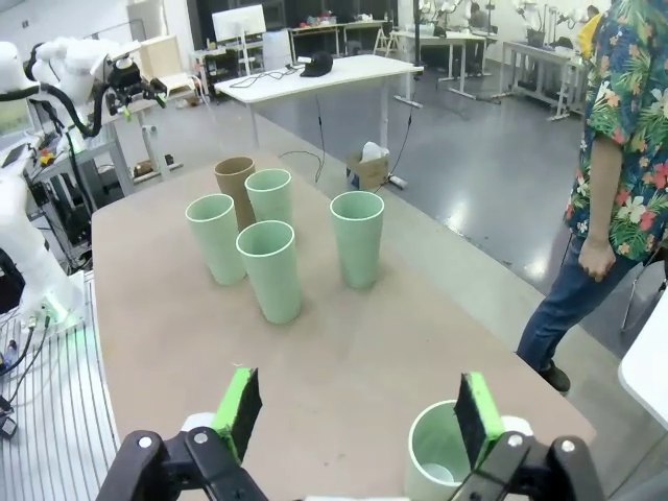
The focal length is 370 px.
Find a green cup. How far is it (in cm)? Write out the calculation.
Location: (362, 204)
Edge pixels: (356, 191), (356, 287)
Apparent span = 287 − 191 = 96 px
Physical span ≈ 17.2 cm
Depth = focal length × physical span / apparent span = 370 × 17.2 / 96 = 66.3 cm
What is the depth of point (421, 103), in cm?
421.5
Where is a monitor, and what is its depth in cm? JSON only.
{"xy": [233, 23], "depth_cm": 464.5}
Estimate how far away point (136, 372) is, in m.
0.565
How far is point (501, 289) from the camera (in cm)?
185.0
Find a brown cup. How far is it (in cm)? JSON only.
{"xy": [233, 171], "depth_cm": 80.1}
